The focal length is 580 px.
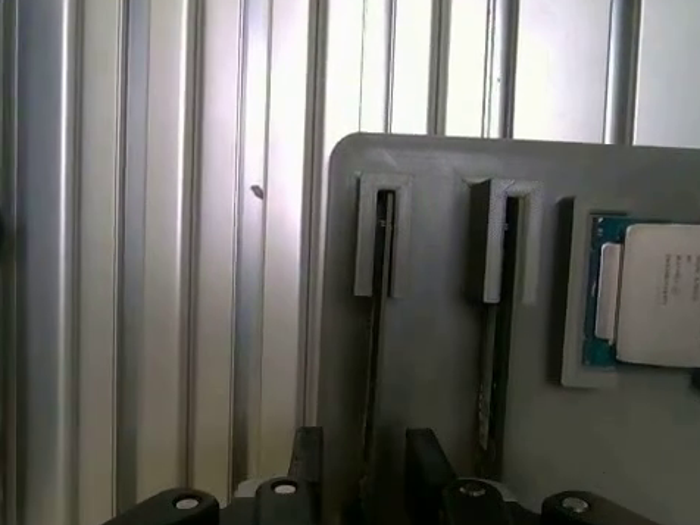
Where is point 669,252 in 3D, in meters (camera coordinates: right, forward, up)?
(0.094, 0.175, 0.003)

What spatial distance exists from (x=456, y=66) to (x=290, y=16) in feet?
0.19

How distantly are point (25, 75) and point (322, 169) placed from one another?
106 mm

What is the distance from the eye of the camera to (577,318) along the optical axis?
0.584 ft

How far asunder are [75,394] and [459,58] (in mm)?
173

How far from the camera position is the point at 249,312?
0.20m

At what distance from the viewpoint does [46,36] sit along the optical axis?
0.19 meters

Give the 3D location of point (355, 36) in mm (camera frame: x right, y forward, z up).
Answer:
(2, 192, 75)

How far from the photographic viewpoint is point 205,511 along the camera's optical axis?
0.10 m

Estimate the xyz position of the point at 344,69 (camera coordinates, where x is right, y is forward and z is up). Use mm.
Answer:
(-2, 193, 64)

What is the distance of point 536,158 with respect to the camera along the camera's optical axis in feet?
0.61

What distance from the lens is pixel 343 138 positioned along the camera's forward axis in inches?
7.31

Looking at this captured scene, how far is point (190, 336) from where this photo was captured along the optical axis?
19.6cm

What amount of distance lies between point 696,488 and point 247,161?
18.3 cm

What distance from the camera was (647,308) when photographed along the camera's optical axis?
0.18 meters

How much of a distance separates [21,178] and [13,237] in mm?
20

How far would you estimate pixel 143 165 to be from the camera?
0.19m

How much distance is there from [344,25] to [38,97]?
106 millimetres
